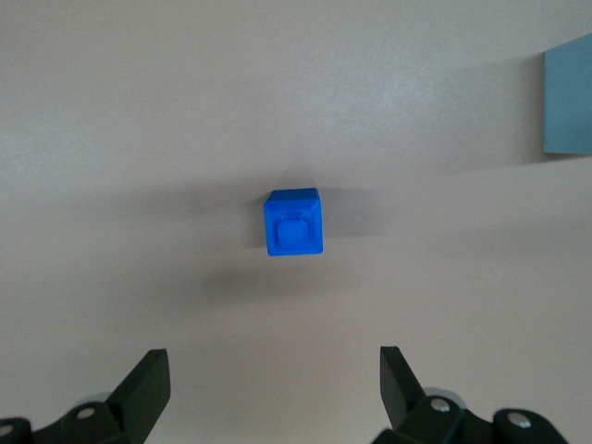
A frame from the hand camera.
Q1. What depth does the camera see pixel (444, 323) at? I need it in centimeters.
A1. Roughly 37.6 cm.

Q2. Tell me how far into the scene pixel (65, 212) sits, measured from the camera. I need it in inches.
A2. Around 14.0 in.

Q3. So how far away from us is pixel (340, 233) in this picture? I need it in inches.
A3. Looks like 14.0 in.

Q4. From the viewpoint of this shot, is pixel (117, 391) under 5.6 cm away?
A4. no

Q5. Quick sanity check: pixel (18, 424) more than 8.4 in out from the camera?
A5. no

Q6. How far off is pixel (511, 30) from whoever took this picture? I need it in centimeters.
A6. Pixel (511, 30) sits about 31.1 cm away.

